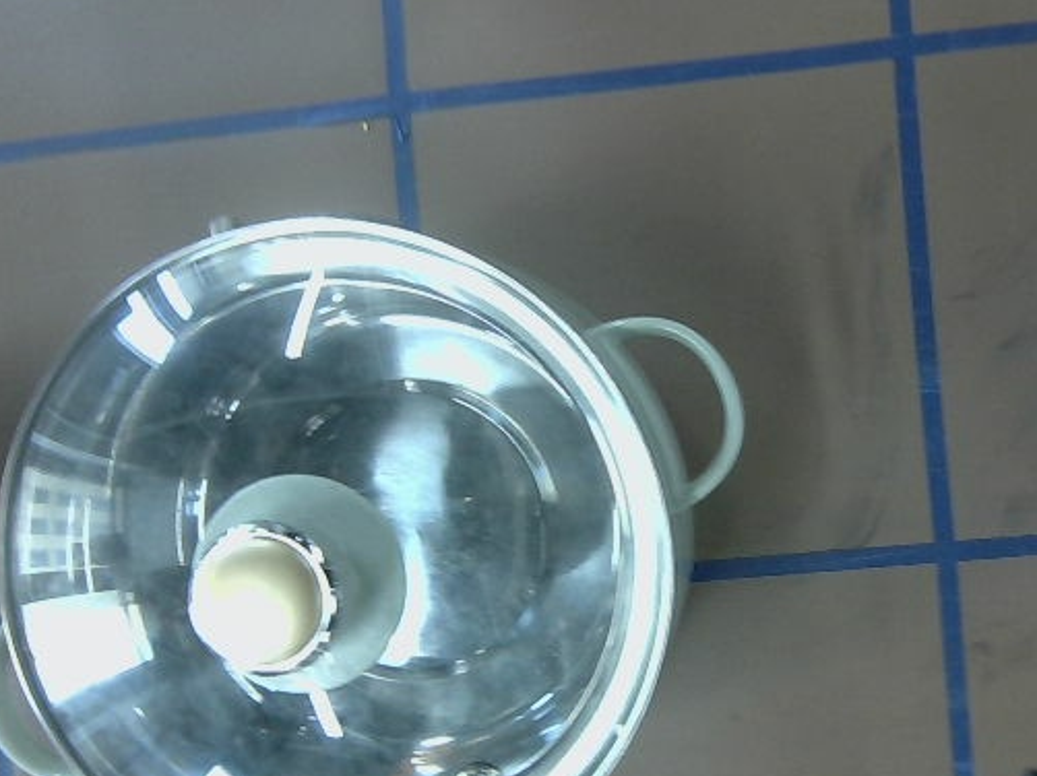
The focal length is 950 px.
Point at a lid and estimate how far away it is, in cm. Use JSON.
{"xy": [335, 535], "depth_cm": 29.2}
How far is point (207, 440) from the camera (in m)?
0.396
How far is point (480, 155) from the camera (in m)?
0.461
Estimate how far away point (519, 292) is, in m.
0.326
